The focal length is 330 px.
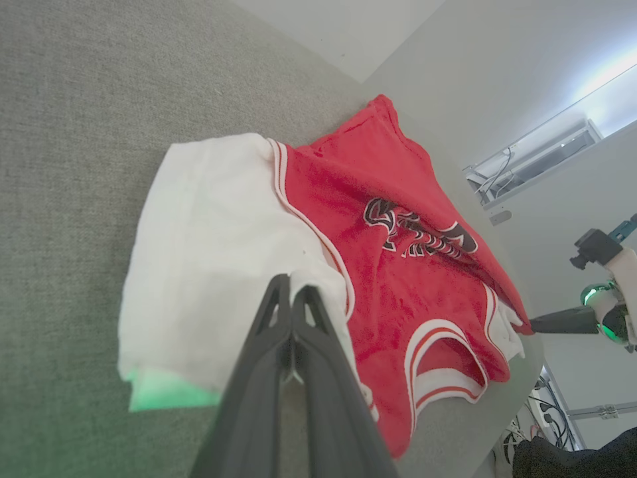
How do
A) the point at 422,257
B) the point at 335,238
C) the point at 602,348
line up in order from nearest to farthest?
the point at 335,238
the point at 422,257
the point at 602,348

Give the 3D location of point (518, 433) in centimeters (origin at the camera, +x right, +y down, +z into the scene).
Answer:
(55.5, 54.1, 94.3)

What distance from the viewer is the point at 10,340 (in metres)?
0.094

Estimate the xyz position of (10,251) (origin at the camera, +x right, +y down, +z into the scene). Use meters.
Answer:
(-0.105, 0.005, 0.102)

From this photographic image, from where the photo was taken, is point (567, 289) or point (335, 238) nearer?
point (335, 238)

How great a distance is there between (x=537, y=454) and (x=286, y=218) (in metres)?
0.947

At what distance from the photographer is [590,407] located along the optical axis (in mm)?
1143

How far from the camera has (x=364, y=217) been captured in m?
0.236

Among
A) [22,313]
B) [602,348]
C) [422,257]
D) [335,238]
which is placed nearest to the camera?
[22,313]

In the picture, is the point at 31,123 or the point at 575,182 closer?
the point at 31,123

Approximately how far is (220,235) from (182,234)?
0.017 m

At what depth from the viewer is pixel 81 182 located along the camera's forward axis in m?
0.125

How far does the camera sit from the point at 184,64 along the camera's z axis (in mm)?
193

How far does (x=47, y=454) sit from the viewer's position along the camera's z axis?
0.093 meters

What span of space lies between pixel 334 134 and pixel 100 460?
0.787ft

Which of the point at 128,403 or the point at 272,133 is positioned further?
the point at 272,133

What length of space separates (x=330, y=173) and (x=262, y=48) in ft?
0.473

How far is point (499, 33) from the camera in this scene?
794 mm

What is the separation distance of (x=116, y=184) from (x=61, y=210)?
0.025 meters

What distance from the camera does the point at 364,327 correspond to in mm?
199

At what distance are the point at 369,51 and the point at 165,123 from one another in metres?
0.614

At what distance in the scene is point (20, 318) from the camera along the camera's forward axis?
0.098m

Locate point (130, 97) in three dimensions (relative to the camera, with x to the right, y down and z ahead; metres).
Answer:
(-0.096, -0.072, 0.156)
